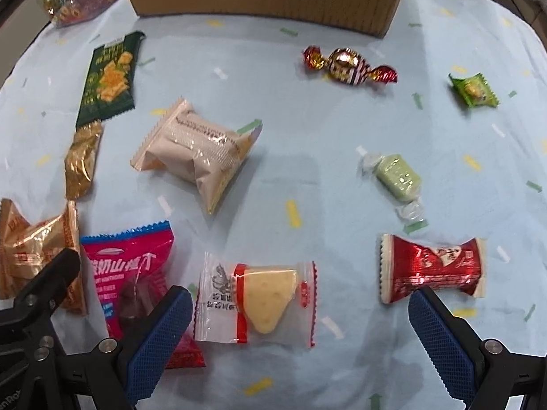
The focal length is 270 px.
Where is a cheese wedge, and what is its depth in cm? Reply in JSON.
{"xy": [270, 289], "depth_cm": 12.2}
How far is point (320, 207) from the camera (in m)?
0.142
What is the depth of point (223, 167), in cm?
12.2
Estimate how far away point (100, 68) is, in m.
0.153
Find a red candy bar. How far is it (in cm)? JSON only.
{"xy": [408, 265], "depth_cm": 12.3}
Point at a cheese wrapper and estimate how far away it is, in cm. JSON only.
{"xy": [253, 305], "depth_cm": 12.0}
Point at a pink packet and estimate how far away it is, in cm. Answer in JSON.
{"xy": [127, 261], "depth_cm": 10.4}
